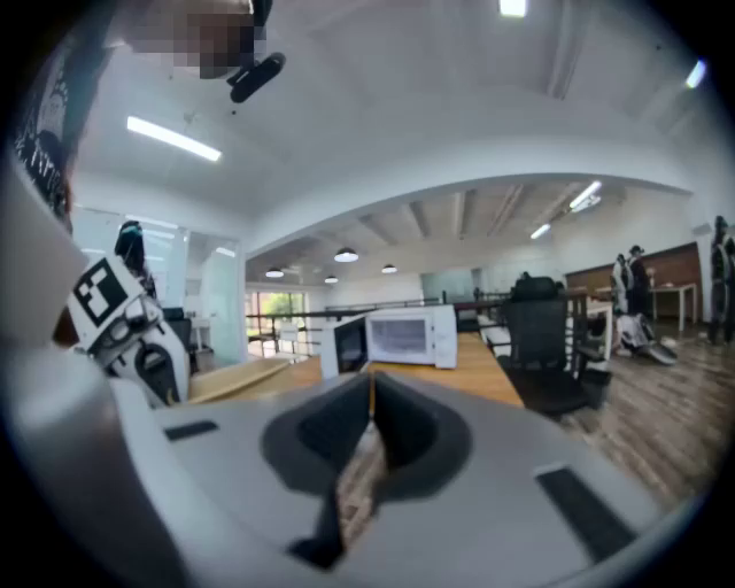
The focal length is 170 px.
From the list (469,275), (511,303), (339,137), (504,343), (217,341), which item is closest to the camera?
(511,303)

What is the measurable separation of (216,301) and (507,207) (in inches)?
284.82

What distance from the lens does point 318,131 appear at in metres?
1.855

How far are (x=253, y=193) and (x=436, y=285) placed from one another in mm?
5560

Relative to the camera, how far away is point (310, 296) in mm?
6025

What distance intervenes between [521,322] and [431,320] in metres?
0.919

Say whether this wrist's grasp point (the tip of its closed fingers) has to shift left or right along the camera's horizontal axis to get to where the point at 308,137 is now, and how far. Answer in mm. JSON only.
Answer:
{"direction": "left", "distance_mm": 909}

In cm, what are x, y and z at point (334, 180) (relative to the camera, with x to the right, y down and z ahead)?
(-49.0, -143.3, 204.3)

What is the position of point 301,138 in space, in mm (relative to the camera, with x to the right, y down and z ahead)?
(-1018, -2186, 1931)

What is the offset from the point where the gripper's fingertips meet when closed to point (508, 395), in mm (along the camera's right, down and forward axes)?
(414, 265, 285)

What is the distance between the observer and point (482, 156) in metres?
1.307

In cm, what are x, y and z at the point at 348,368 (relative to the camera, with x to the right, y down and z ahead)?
(-8.5, 28.5, 59.5)

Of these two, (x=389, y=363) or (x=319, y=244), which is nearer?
(x=389, y=363)

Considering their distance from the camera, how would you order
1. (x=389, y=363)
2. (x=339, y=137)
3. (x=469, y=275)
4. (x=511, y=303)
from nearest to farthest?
1. (x=389, y=363)
2. (x=511, y=303)
3. (x=339, y=137)
4. (x=469, y=275)

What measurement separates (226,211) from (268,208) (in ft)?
2.646

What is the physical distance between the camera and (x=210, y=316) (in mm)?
2683

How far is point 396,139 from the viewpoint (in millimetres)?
1683

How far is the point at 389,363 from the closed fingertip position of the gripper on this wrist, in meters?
0.781

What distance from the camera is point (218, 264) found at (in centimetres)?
269.8

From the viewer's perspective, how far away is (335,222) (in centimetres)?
211.7

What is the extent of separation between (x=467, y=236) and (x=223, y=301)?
22.350 feet

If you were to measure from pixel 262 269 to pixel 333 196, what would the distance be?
4.434 m

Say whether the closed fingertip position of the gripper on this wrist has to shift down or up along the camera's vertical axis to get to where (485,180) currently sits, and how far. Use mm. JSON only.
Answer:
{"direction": "up", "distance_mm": 1116}

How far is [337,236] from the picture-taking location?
205.33 inches

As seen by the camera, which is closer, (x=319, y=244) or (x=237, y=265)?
(x=237, y=265)

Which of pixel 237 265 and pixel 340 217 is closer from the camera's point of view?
pixel 340 217

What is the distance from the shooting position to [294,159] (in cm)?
230.0
